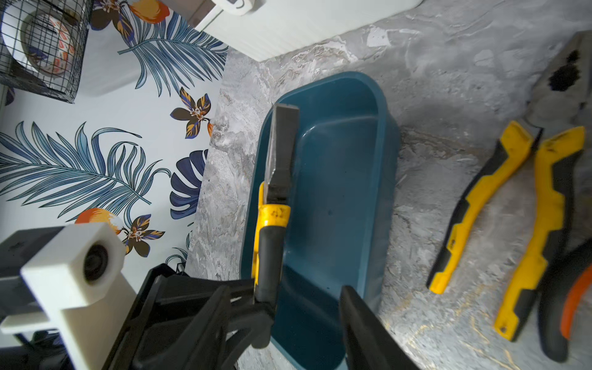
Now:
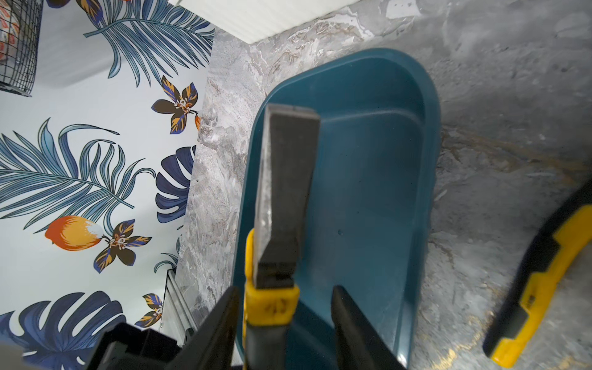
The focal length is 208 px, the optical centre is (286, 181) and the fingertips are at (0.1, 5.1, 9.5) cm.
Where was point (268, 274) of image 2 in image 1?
[273, 195]
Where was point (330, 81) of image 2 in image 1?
[321, 94]
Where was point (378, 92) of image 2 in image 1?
[355, 102]
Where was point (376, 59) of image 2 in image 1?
[350, 78]
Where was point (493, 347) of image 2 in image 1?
[431, 281]
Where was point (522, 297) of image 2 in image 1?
[448, 242]
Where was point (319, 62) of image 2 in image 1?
[316, 78]
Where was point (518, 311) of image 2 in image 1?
[445, 252]
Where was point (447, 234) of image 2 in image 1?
[406, 207]
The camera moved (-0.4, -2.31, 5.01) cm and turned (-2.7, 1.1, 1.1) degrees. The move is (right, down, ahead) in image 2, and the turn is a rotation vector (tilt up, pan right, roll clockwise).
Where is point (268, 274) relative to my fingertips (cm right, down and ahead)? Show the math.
Same point in image 1: (273, 195)
Lens distortion: small
Corrected for the turn = (273, 195) rotated by (2.7, -1.1, -1.1) degrees = (269, 185)
Disparity in y = 185 - 274 = -89 px
Pixels from centre = 185 - 181 = 4 px
Depth = (focal length * move down - pixels from centre * move ahead) / disparity = (208 * (-2.31) - 4 * 5.01) / (-89) = (-480.48 - 20.04) / (-89) = -500.52 / (-89) = 5.6 cm
Right of the camera = (x - centre x) * depth / focal length = (268 - 286) * 5.6 / 208 = -0.5 cm
Down from the camera = (y - centre y) * depth / focal length = (274 - 181) * 5.6 / 208 = 2.5 cm
From the fingertips = (right, down, depth) - fingertips = (-0.5, 2.5, 5.6) - (0.1, 5.1, 9.5) = (-0.6, -2.6, -3.9) cm
Would closing now pinch that exact spot? no
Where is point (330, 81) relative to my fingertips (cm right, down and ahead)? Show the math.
Same point in image 1: (321, 94)
Lens distortion: small
Corrected for the turn = (321, 94) rotated by (2.7, -1.1, -1.1) degrees = (316, 82)
Disparity in x = 316 - 330 = -14 px
Pixels from centre = 316 - 286 = 30 px
Depth = (focal length * move right - pixels from centre * move ahead) / disparity = (208 * (-0.4) - 30 * 5.01) / (-14) = (-83.2 - 150.3) / (-14) = -233.5 / (-14) = 16.7 cm
Right of the camera: about 3.5 cm
Down from the camera: about -7.4 cm
From the fingertips = (right, down, depth) - fingertips = (3.5, -7.4, 16.7) - (0.1, 5.1, 9.5) = (3.4, -12.5, 7.2) cm
Would closing now pinch that exact spot? no
